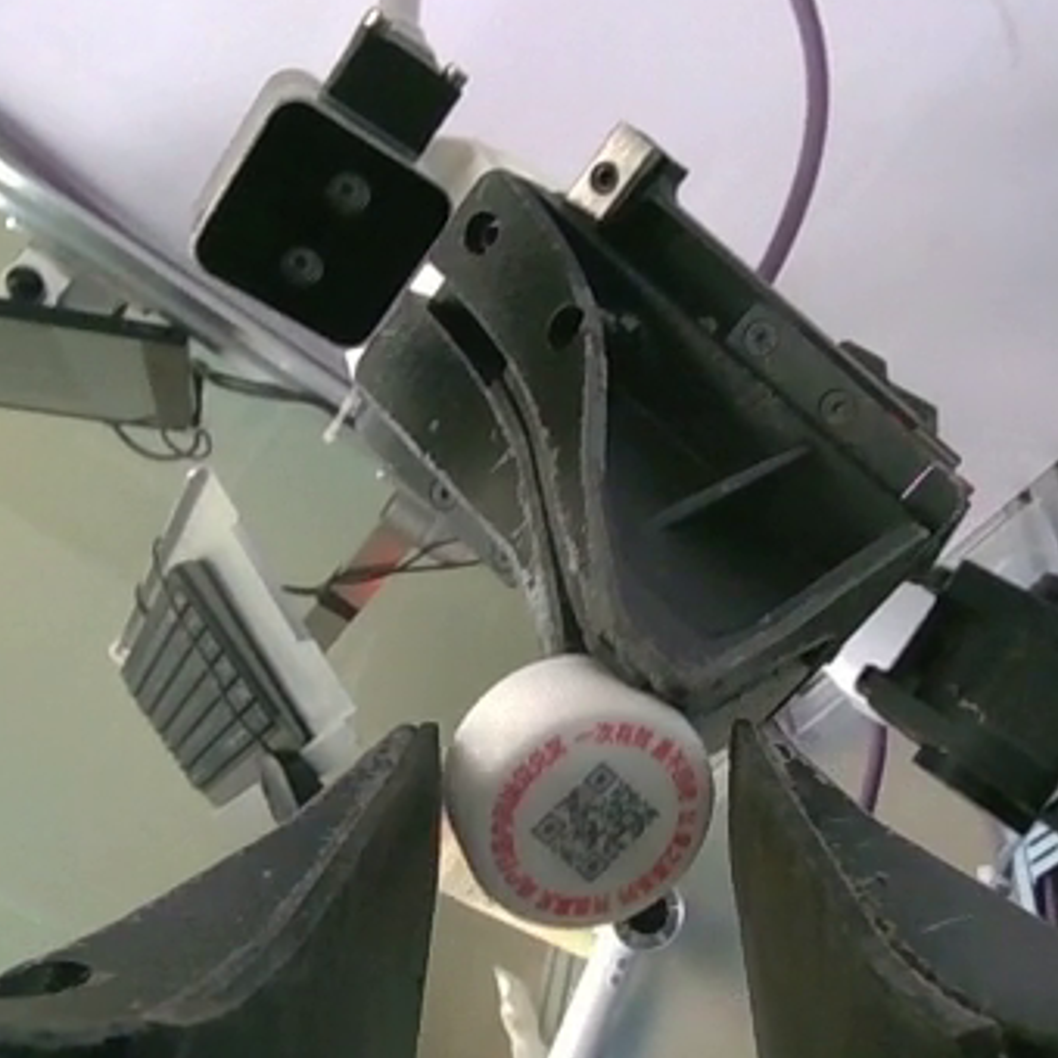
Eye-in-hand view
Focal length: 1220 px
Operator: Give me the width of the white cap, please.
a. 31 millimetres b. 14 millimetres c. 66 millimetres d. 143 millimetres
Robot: a
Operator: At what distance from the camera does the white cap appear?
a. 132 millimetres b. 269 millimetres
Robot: a
